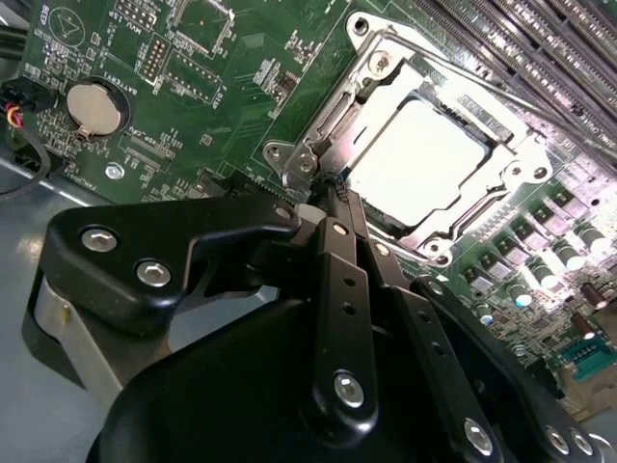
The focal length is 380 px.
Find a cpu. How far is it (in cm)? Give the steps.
Position in the image: (424, 159)
Edges: (384, 212), (451, 121)
Apparent size = sqrt((451 - 384)^2 + (212 - 121)^2) = 113 px
Real size ≈ 4.4 cm
Distance from the camera = focal length * real size / apparent size = 380 * 4.4 / 113 = 14.8 cm
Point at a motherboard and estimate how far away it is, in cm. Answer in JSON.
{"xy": [213, 58], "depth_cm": 13.9}
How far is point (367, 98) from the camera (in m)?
0.138
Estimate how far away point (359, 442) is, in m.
0.063
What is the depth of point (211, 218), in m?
0.098
